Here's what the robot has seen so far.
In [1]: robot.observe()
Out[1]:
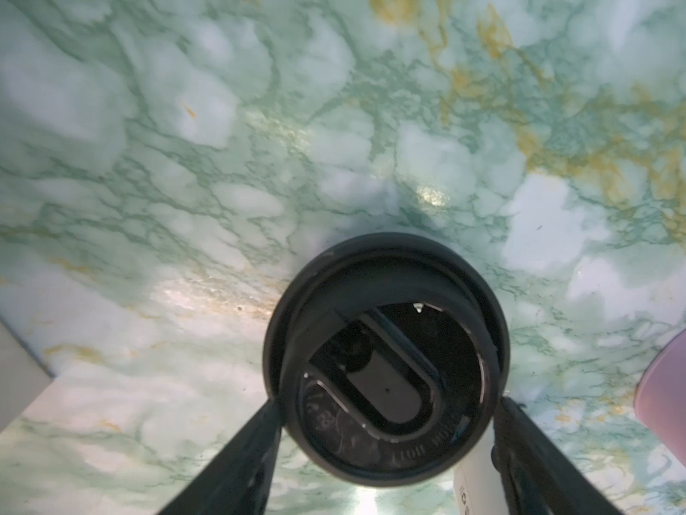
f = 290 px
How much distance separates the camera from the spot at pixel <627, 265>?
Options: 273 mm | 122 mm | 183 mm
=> 122 mm
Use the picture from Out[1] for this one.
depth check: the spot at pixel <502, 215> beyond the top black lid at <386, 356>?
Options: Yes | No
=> Yes
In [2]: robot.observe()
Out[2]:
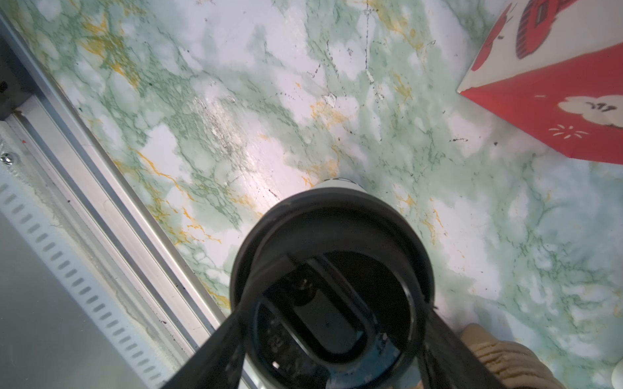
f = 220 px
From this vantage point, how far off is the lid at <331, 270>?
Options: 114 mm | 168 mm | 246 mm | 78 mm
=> 78 mm
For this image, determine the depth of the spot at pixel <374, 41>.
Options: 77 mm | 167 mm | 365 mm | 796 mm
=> 167 mm
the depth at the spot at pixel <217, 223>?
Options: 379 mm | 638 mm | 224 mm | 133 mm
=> 224 mm
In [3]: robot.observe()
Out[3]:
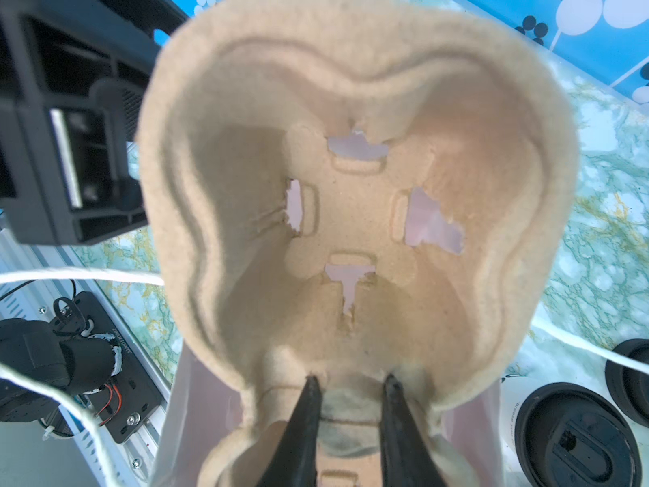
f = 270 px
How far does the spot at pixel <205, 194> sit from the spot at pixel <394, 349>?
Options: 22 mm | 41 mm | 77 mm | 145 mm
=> 77 mm
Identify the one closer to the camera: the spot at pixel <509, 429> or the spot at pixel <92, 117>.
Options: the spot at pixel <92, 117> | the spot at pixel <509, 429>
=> the spot at pixel <92, 117>
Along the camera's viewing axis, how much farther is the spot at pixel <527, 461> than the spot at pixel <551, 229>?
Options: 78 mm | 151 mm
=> 151 mm
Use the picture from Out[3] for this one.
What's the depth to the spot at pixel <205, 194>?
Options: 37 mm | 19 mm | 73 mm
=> 73 mm
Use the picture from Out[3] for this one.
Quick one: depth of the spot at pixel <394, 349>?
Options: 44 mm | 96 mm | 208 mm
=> 96 mm
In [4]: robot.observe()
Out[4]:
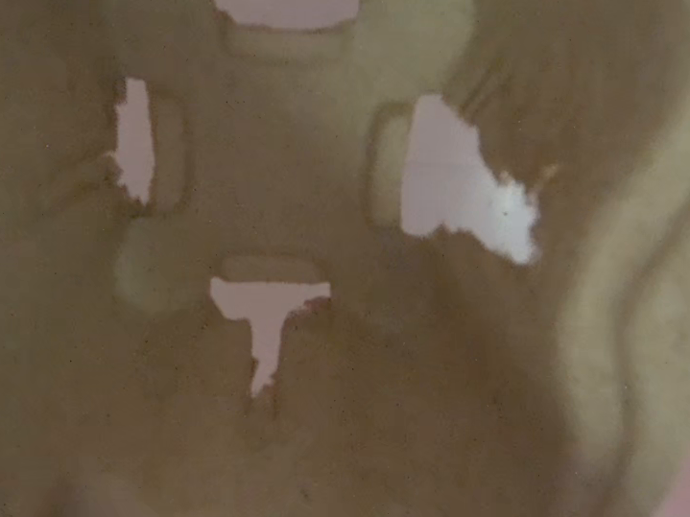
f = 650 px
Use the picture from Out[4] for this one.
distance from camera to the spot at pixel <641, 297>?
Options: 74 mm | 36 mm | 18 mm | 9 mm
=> 74 mm
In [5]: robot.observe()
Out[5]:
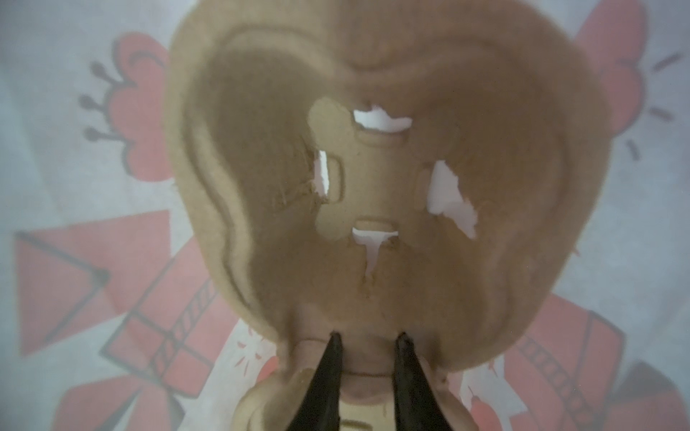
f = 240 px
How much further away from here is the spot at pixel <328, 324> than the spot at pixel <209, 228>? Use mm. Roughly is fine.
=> 21 mm
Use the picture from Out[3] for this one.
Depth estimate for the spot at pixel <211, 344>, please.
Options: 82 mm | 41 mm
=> 82 mm
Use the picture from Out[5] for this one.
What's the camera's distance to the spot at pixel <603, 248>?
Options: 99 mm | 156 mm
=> 99 mm
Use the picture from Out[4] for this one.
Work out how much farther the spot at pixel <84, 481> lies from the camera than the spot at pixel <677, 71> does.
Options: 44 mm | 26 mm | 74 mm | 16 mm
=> 26 mm
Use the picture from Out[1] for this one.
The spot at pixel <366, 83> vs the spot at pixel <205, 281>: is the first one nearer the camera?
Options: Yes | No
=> Yes
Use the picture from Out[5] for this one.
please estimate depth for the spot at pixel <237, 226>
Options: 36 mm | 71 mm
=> 71 mm
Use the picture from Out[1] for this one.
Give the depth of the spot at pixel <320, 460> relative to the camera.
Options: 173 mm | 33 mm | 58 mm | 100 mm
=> 100 mm
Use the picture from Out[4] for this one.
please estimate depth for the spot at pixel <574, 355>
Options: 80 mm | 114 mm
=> 80 mm
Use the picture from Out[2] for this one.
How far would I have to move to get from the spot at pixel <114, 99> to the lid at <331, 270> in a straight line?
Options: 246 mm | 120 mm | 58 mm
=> 246 mm
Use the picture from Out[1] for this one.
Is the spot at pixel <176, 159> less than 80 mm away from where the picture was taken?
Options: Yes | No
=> No
